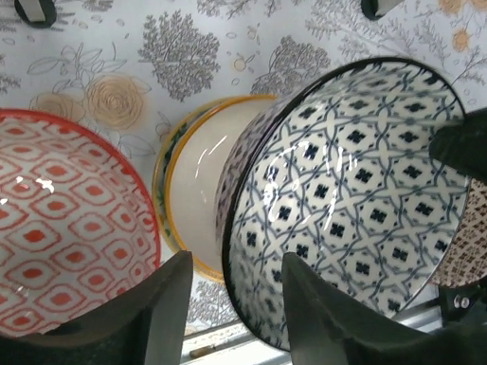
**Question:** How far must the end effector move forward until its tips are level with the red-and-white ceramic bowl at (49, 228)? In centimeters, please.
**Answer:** 4.2

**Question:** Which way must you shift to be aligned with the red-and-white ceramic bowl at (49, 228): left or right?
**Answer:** left

